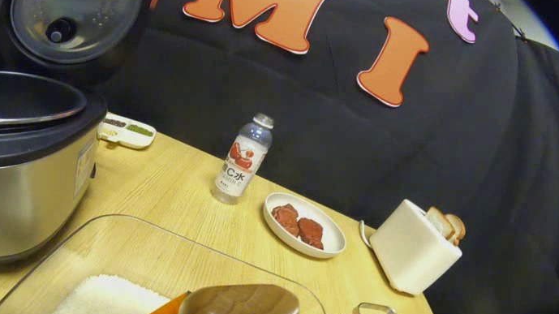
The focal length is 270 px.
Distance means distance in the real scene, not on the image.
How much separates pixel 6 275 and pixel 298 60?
735mm

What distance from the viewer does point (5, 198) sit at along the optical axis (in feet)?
0.31

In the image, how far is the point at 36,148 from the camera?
0.11m

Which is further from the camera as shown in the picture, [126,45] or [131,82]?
[131,82]

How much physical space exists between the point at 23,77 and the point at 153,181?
307mm

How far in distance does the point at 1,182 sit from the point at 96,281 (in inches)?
5.52

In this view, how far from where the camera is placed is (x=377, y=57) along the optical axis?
64.8 cm

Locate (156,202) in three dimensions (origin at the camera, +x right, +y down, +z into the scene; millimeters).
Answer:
(-193, 81, 372)

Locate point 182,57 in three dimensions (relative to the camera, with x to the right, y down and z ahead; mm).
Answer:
(-238, -309, 613)

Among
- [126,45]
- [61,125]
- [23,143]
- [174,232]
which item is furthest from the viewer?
[174,232]

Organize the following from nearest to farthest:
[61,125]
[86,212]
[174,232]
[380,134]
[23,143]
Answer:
[23,143], [61,125], [86,212], [174,232], [380,134]

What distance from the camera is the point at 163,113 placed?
664 mm

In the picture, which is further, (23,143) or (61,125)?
(61,125)

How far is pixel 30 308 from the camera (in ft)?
0.34

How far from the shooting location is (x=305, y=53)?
637 millimetres

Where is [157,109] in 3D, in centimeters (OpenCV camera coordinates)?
(-33.0, -15.7, 65.8)

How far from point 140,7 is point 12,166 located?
0.733 ft

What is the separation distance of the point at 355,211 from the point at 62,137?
801 millimetres

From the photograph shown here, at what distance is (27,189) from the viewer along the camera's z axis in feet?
0.37

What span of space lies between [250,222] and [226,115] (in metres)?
0.35

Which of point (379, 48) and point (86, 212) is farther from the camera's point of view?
point (379, 48)

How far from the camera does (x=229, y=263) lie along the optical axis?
32.6cm

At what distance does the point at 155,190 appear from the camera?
1.323 feet
